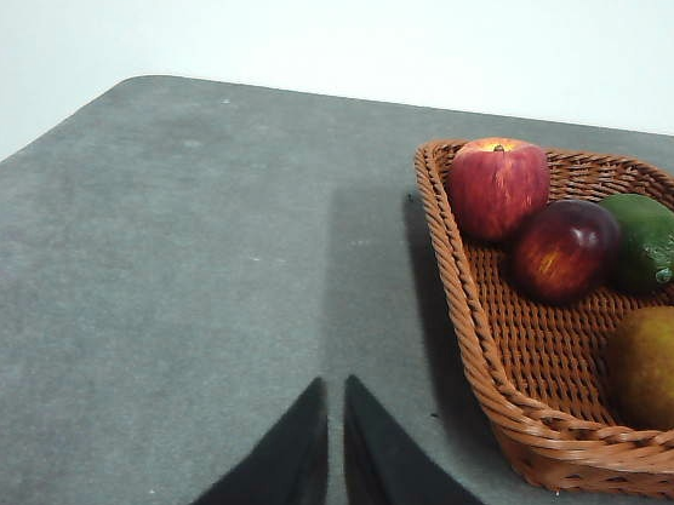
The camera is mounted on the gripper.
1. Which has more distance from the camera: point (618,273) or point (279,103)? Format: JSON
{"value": "point (279,103)"}
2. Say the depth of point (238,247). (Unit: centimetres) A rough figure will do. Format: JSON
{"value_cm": 38}
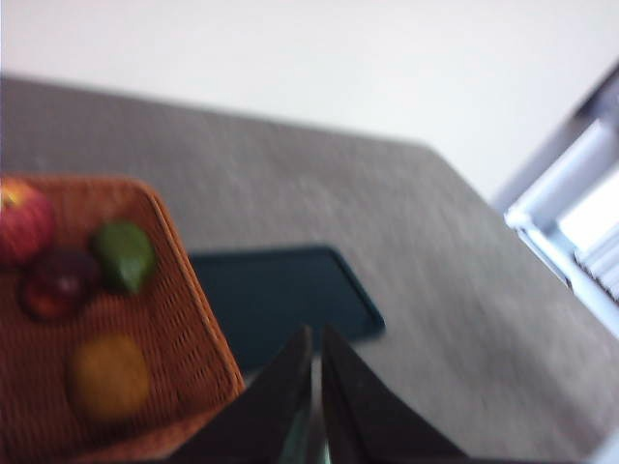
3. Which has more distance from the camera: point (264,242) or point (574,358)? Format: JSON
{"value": "point (574,358)"}
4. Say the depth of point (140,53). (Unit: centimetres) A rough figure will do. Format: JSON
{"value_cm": 68}
